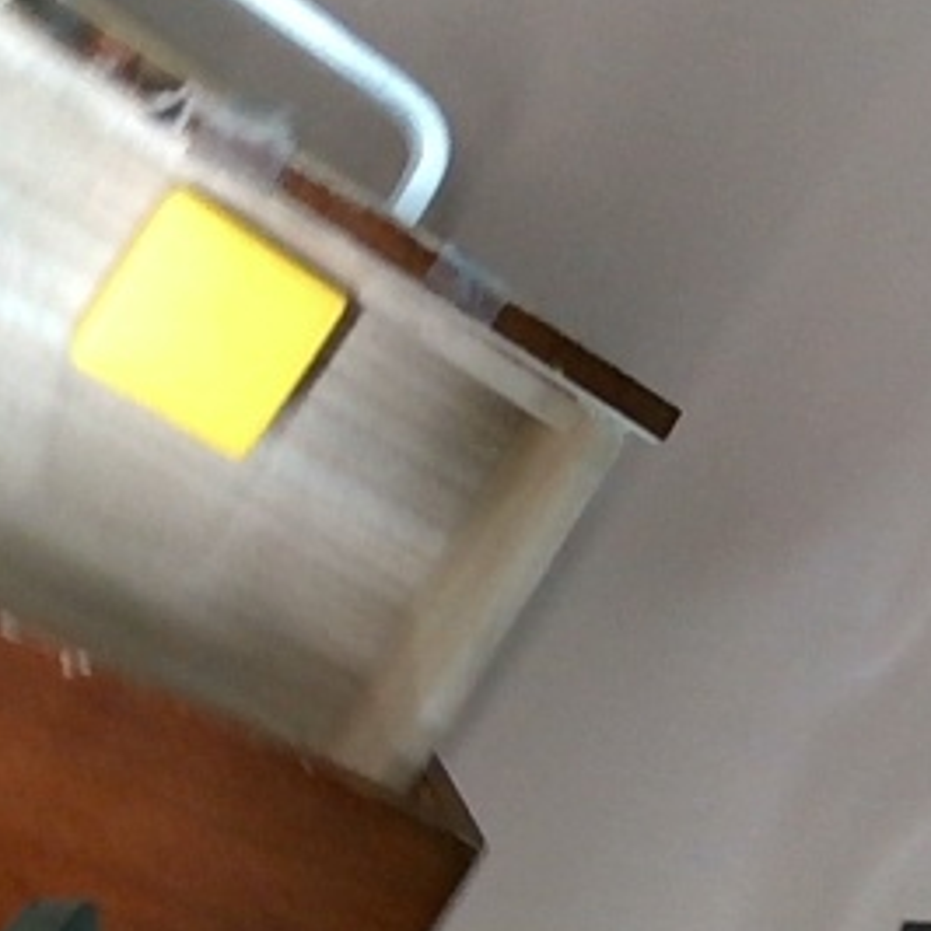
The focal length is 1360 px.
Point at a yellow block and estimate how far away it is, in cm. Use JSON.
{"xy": [211, 323], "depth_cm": 33.2}
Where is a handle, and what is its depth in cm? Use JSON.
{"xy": [372, 78], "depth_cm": 48.8}
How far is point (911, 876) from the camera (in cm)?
66.5
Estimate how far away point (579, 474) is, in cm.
37.7
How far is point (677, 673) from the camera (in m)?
0.593
